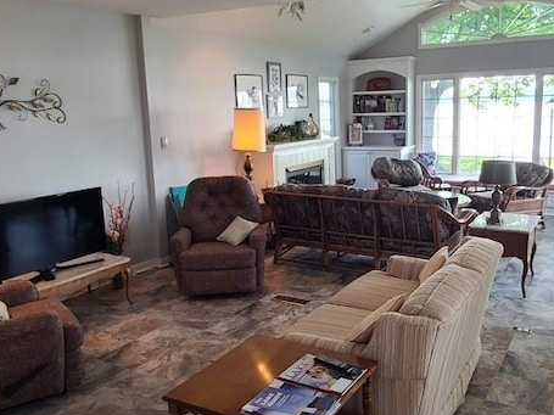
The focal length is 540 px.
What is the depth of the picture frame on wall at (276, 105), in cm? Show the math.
Edge pixels: (275, 91), (275, 117)
Physical size ~ 36.6 cm
Apparent size = 117 - 91 = 26 px
Distance = focal length * physical size / apparent size = 540 * 36.6 / 26 = 760.2 cm
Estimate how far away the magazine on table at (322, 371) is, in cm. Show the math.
Edge pixels: (278, 378), (365, 369)
Physical size ~ 33.7 cm
Apparent size = sqrt((365 - 278)**2 + (378 - 369)**2) = 87 px
Distance = focal length * physical size / apparent size = 540 * 33.7 / 87 = 209.2 cm
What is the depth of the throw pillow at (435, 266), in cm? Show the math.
Edge pixels: (418, 279), (448, 250)
Physical size ~ 23.4 cm
Apparent size = sqrt((448 - 418)**2 + (279 - 250)**2) = 42 px
Distance = focal length * physical size / apparent size = 540 * 23.4 / 42 = 300.9 cm
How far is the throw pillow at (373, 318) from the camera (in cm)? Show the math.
Edge pixels: (403, 293), (354, 343)
Physical size ~ 31.1 cm
Apparent size = sqrt((403 - 354)**2 + (343 - 293)**2) = 70 px
Distance = focal length * physical size / apparent size = 540 * 31.1 / 70 = 239.9 cm
